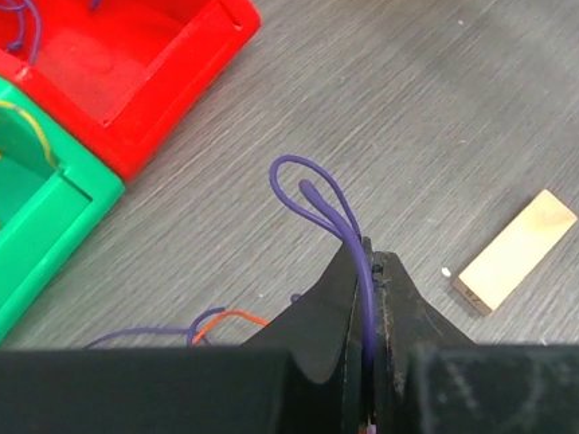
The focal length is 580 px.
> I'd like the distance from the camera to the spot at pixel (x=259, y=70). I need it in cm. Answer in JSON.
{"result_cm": 35.1}
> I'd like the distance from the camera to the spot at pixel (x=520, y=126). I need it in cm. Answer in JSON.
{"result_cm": 33.5}
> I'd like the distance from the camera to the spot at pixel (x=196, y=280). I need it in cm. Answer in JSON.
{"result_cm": 30.2}
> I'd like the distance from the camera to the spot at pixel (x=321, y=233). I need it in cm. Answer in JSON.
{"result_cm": 31.1}
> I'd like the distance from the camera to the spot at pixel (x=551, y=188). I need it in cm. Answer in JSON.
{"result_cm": 31.9}
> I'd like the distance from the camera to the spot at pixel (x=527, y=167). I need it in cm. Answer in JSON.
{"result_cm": 32.4}
